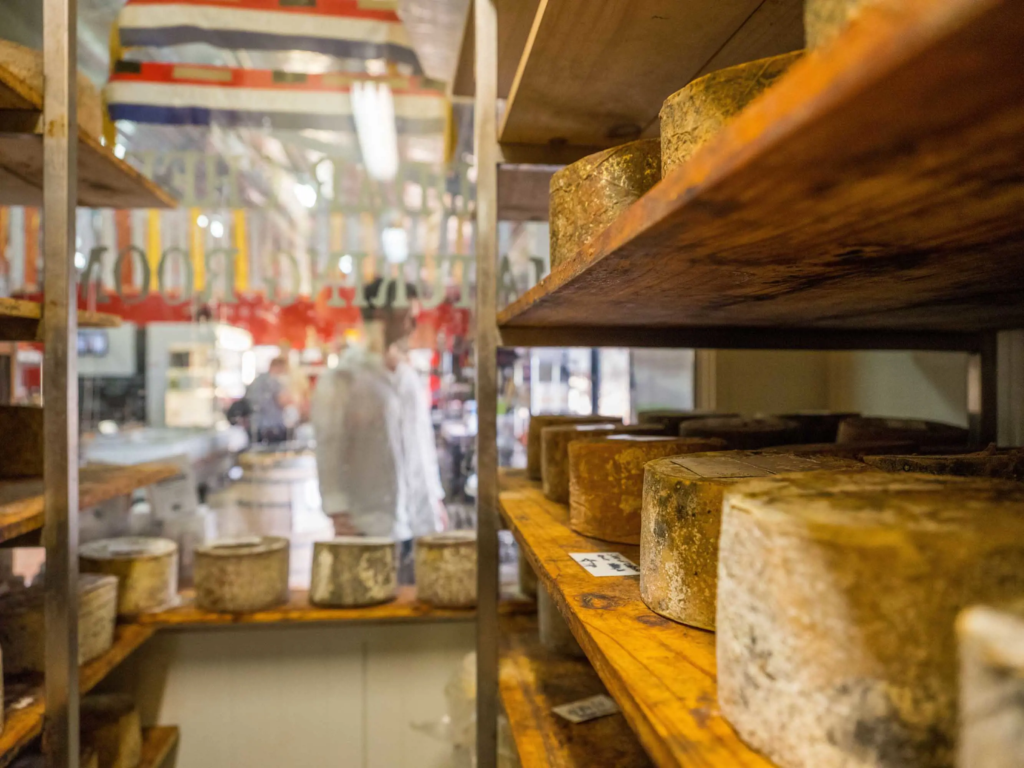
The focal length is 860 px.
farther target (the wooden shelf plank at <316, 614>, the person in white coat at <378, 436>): The person in white coat
